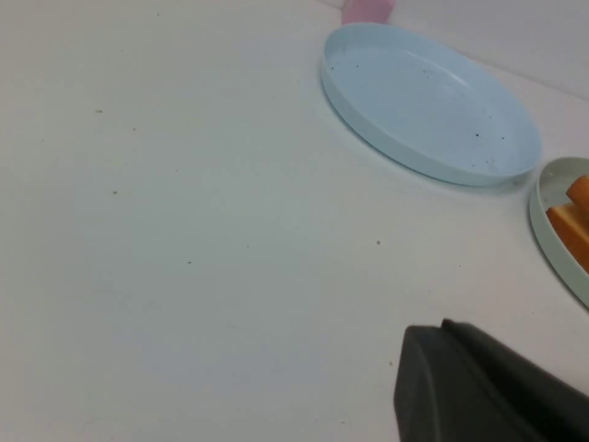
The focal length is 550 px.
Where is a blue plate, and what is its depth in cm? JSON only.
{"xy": [427, 105], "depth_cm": 45.5}
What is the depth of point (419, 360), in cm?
10.4
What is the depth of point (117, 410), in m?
0.214
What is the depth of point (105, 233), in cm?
27.0
